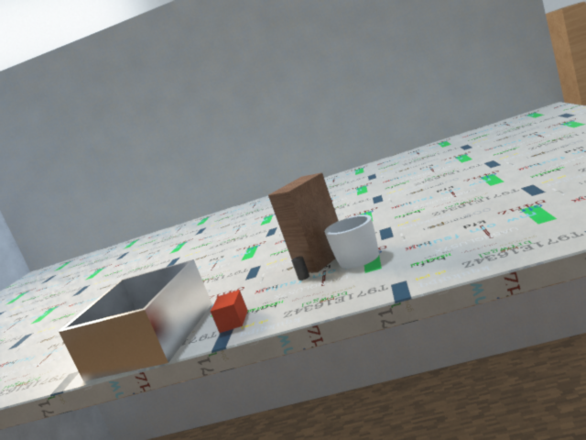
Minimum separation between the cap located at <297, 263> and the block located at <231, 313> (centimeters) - 8.8 cm
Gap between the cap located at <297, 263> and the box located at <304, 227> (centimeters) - 0.6 cm
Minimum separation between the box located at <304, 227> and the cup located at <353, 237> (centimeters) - 1.2 cm
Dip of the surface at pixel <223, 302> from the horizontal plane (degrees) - 1 deg
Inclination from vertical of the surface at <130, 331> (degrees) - 0 deg
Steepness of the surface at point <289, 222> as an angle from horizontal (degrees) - 90 deg
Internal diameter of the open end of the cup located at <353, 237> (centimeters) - 5.8 cm
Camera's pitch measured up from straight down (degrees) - 77 deg
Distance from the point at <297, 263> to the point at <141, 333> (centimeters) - 23.0 cm
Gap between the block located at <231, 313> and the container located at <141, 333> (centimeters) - 4.4 cm
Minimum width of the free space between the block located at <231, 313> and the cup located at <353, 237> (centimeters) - 14.1 cm
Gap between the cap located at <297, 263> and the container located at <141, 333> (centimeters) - 13.7 cm
